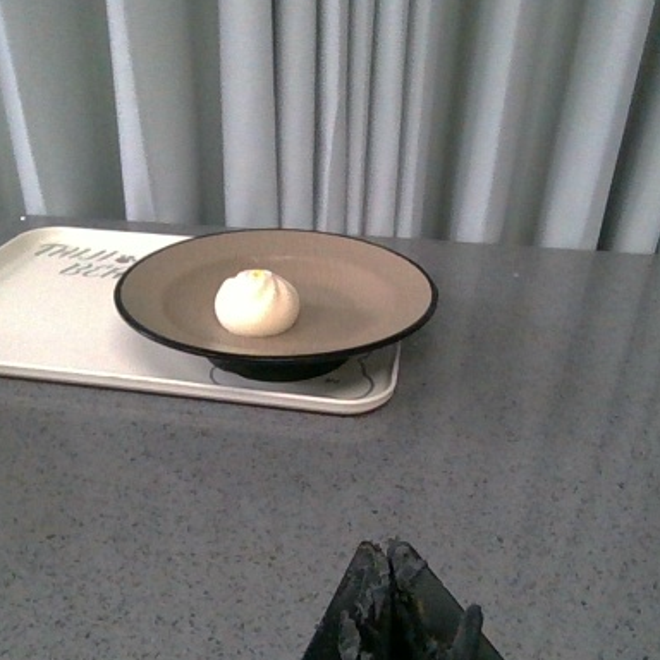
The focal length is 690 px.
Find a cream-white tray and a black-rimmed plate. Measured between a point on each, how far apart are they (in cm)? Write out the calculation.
Cream-white tray: at (28, 311), depth ~ 54.9 cm
Black-rimmed plate: at (365, 294), depth ~ 51.4 cm
Gap across the image ~ 26.8 cm
Depth gap = 54.9 - 51.4 = 3.5 cm
Straight-line distance = sqrt(gap across the image**2 + depth gap**2) = sqrt(26.8**2 + 3.5**2) = 27.0 cm
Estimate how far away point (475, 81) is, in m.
0.650
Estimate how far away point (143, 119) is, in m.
0.663
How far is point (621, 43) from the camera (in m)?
0.601
